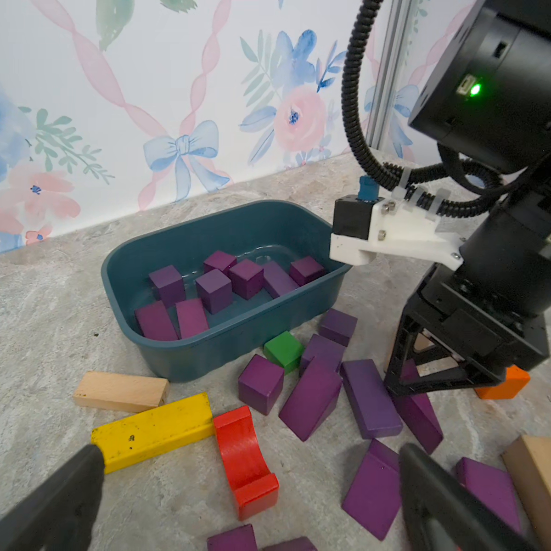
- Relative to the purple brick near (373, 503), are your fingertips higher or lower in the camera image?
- Higher
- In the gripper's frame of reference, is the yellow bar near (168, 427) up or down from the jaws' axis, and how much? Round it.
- Down 4 inches
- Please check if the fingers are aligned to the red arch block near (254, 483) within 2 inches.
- No
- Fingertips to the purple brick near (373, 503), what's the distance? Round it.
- 6 inches
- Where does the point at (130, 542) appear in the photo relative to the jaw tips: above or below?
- Below
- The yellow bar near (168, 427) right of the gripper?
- No
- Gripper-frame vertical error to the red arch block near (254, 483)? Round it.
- Down 4 inches
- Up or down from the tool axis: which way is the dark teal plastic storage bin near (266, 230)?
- Down
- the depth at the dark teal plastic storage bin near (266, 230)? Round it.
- 16 inches
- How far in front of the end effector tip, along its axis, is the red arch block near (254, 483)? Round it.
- 2 inches
